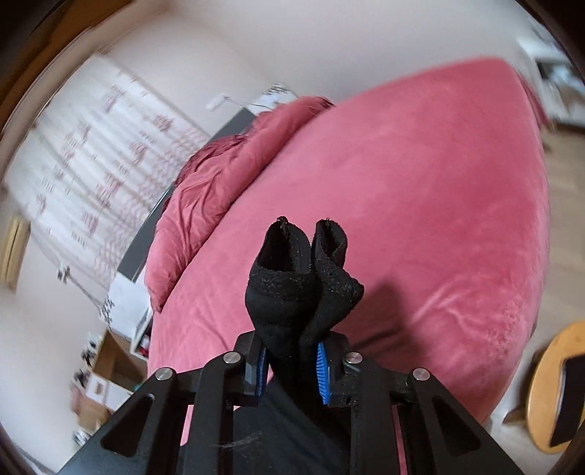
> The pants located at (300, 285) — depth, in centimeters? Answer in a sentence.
The pants located at (300, 285) appears at a camera distance of 8.2cm.
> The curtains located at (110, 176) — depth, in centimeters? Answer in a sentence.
The curtains located at (110, 176) appears at a camera distance of 133.3cm.
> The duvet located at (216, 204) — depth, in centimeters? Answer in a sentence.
The duvet located at (216, 204) appears at a camera distance of 110.8cm.
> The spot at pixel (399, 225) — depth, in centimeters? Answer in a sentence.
The spot at pixel (399, 225) appears at a camera distance of 29.7cm.
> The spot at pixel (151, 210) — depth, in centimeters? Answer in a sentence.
The spot at pixel (151, 210) appears at a camera distance of 161.3cm.
